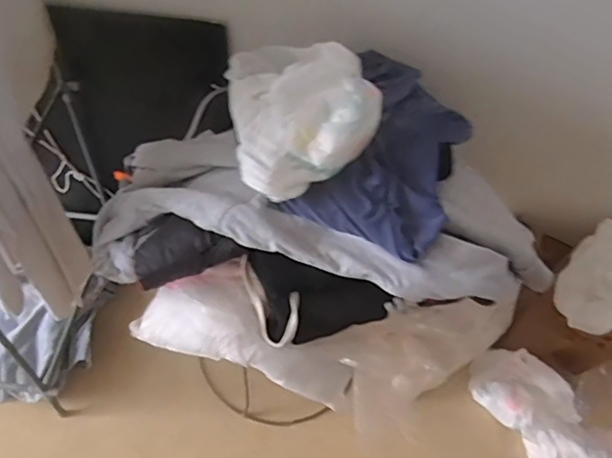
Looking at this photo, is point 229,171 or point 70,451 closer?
point 229,171

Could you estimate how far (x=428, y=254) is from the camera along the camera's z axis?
2.280ft

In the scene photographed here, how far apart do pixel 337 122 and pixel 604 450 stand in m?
0.882

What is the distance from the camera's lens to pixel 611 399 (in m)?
1.203

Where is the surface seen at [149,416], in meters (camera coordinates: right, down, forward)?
(-0.315, 0.376, 1.147)

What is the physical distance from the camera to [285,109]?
2.194 ft

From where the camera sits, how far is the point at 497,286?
2.403ft

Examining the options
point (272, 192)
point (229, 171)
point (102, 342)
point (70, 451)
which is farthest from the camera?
point (102, 342)

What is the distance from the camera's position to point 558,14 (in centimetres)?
76.4

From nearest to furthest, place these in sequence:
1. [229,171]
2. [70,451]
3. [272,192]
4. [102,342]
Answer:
1. [272,192]
2. [229,171]
3. [70,451]
4. [102,342]

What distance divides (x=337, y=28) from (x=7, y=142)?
488 millimetres

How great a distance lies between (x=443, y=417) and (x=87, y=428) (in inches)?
28.04

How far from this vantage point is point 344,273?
70.7cm

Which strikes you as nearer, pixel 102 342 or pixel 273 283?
pixel 273 283

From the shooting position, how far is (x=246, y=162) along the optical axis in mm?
674

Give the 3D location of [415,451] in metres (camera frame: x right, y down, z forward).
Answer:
(0.212, 0.433, 1.119)

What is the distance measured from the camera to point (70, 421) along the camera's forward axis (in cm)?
114.3

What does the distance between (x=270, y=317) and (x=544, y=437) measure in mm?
668

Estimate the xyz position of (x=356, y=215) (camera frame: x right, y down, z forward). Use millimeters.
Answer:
(60, -16, 687)

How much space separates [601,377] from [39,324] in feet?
3.817

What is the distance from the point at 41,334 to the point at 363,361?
688 mm

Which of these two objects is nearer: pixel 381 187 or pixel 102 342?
pixel 381 187

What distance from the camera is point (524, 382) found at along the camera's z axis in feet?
3.907
